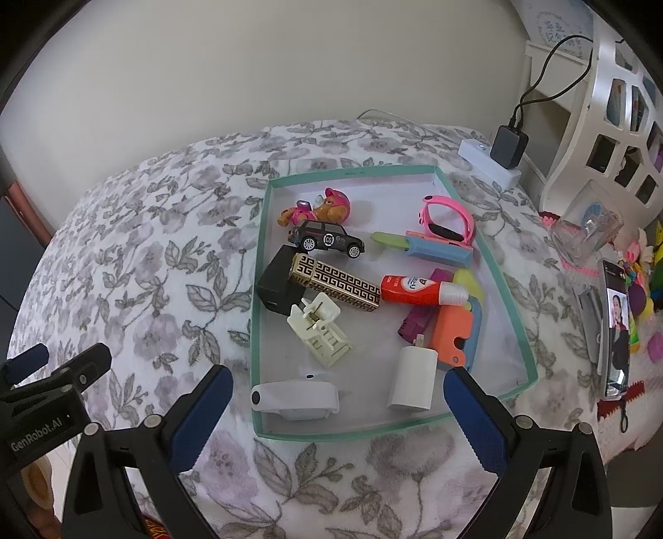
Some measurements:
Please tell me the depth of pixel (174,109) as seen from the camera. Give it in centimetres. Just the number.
42.3
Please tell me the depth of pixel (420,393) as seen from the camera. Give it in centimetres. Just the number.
15.5
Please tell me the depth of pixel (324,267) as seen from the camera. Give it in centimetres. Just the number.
20.9
